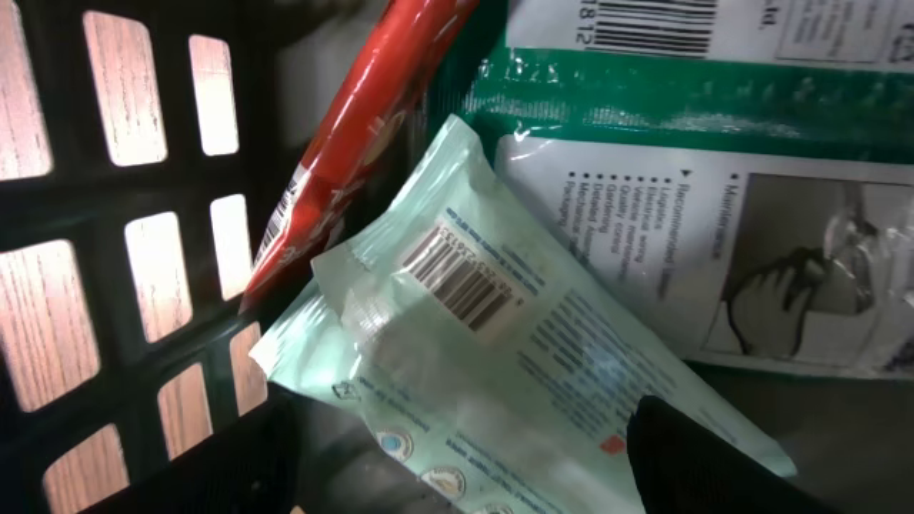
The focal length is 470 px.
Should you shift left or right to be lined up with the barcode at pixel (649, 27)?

right

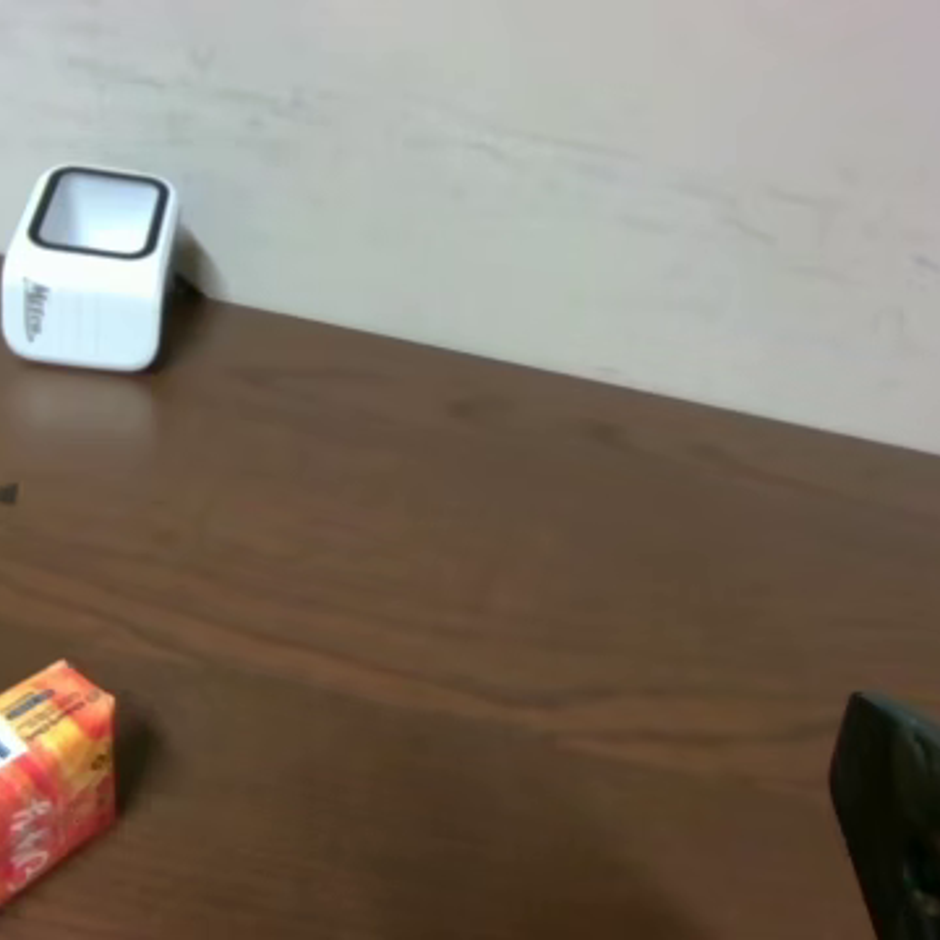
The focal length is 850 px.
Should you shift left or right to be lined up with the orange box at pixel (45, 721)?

left

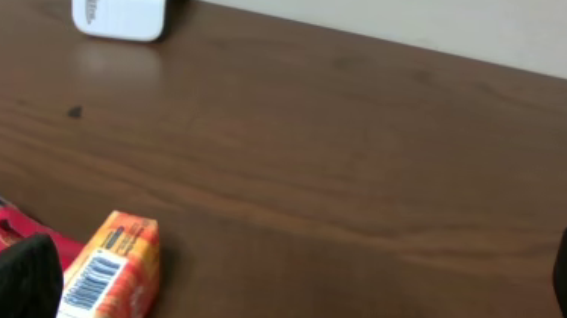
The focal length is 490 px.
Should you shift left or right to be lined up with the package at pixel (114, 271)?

left

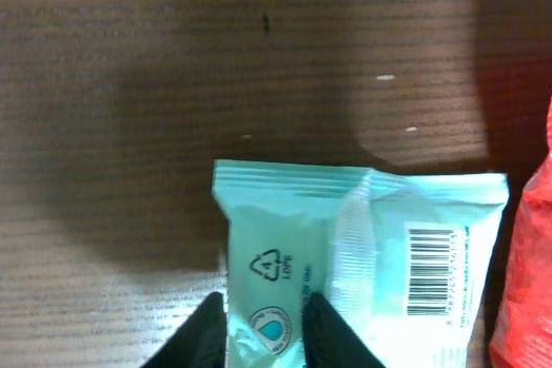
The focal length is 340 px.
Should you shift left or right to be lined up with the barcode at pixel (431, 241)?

right

